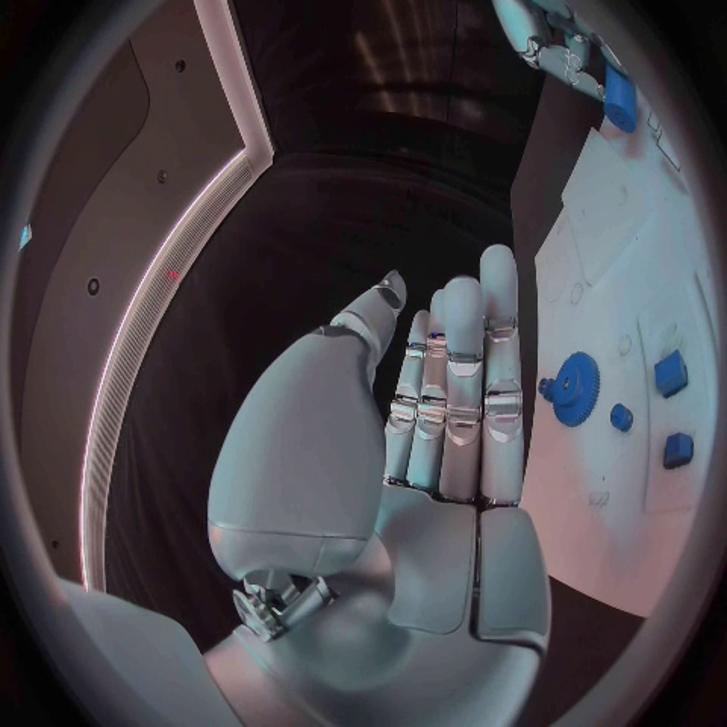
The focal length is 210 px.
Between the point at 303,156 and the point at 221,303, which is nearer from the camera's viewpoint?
the point at 221,303

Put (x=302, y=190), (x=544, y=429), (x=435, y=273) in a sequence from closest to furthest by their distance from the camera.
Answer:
(x=544, y=429)
(x=435, y=273)
(x=302, y=190)

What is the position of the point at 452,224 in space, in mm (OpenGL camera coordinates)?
(348, 453, -716)

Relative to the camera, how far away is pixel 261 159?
110.2 cm

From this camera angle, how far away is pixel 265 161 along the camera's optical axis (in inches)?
44.71

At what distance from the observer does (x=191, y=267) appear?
91.5 centimetres

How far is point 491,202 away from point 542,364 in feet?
2.890

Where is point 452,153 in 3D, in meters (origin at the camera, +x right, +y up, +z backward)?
(0.447, 0.877, -0.794)

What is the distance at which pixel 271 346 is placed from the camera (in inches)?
26.23

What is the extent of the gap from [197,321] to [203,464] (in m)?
0.526

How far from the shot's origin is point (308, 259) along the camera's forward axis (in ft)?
2.490

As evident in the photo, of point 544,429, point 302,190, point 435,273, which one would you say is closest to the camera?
point 544,429

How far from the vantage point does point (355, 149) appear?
100.1 centimetres

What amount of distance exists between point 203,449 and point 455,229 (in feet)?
3.829

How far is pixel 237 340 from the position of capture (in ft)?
2.287

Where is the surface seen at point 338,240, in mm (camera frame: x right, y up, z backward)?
(-110, 403, -768)

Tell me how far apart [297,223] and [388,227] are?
43.1cm

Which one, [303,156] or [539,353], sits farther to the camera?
[303,156]

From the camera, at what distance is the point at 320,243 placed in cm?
77.9

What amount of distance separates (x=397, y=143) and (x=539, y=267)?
3.489 feet

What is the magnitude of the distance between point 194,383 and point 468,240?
1.184 metres

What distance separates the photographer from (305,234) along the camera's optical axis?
0.813 metres

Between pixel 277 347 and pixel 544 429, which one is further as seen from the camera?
pixel 277 347
